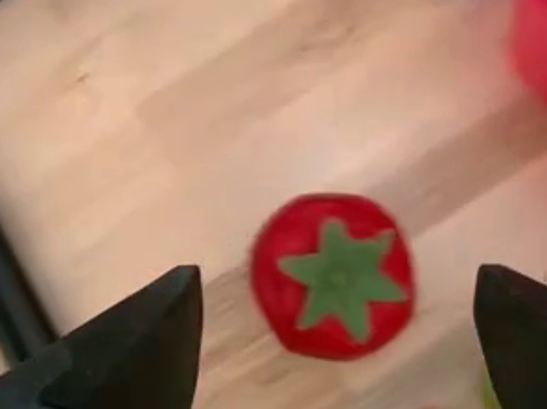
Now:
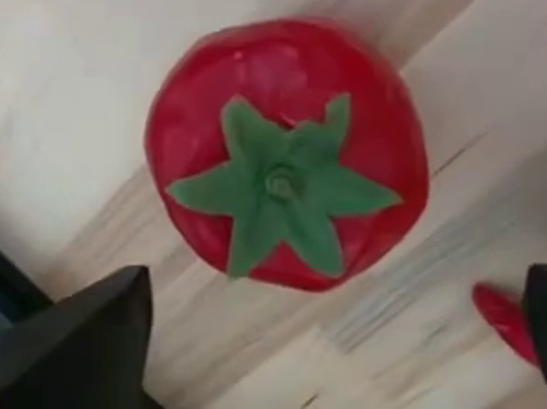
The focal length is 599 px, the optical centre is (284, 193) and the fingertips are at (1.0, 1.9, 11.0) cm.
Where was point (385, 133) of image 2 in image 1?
[400, 266]
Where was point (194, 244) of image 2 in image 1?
[270, 309]
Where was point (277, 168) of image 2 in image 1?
[341, 266]
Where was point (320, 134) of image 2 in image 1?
[374, 247]
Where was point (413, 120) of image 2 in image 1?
[411, 267]
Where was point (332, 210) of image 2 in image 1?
[369, 297]
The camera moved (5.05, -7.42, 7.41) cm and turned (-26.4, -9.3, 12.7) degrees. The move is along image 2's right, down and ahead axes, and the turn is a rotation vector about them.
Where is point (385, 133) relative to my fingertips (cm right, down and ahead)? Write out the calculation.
Same point in image 1: (400, 266)
Lens distortion: small
Without the rotation = (400, 266) rotated by (26.4, 9.3, -12.7) degrees = (499, -64)
Shift in y = -64 − 133 = -197 px
Pixels from centre = -64 − 193 = -257 px
Depth = (focal length × move down − pixels from centre × move ahead) ÷ shift = (599 × (-7.42) − (-257) × 7.41) ÷ (-197) = (-4444.58 − (-1904.37)) ÷ (-197) = -2540.21 ÷ (-197) = 12.9 cm
Right of the camera = (x − centre x) × depth ÷ focal length = (385 − 284) × 12.9 ÷ 599 = 2.2 cm
Down from the camera = (y − centre y) × depth ÷ focal length = (133 − 193) × 12.9 ÷ 599 = -1.3 cm
Offset = (right, down, depth) − fingertips = (2.2, -1.3, 12.9) − (1.0, 1.9, 11.0) = (1.2, -3.2, 1.9) cm
Between the fingers? no
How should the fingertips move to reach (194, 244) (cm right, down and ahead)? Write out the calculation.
Same point in image 1: (270, 309)
Lens distortion: small
Without the rotation = (270, 309) rotated by (26.4, 9.3, -12.7) degrees = (364, 18)
Shift in y = 18 − 244 = -226 px
Pixels from centre = 18 − 193 = -175 px
Depth = (focal length × move down − pixels from centre × move ahead) ÷ shift = (599 × (-7.42) − (-175) × 7.41) ÷ (-226) = (-4444.58 − (-1296.75)) ÷ (-226) = -3147.83 ÷ (-226) = 13.9 cm
Right of the camera = (x − centre x) × depth ÷ focal length = (194 − 284) × 13.9 ÷ 599 = -2.1 cm
Down from the camera = (y − centre y) × depth ÷ focal length = (244 − 193) × 13.9 ÷ 599 = 1.2 cm
Offset = (right, down, depth) − fingertips = (-2.1, 1.2, 13.9) − (1.0, 1.9, 11.0) = (-3.1, -0.7, 2.9) cm
Between the fingers? no
